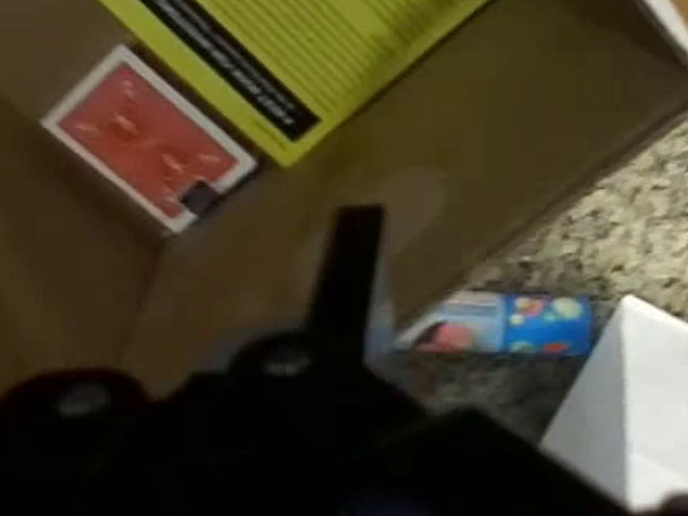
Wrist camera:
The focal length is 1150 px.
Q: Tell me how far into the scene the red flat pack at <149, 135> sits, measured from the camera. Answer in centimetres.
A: 59.9 centimetres from the camera.
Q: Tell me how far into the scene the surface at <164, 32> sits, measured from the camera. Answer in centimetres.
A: 55.8 centimetres from the camera.
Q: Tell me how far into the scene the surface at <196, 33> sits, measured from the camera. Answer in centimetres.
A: 55.7 centimetres from the camera.
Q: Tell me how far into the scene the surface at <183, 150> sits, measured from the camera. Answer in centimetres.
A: 60.2 centimetres from the camera.
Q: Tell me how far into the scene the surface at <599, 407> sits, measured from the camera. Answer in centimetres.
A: 60.1 centimetres from the camera.
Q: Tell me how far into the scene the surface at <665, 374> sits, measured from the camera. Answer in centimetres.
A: 59.9 centimetres from the camera.
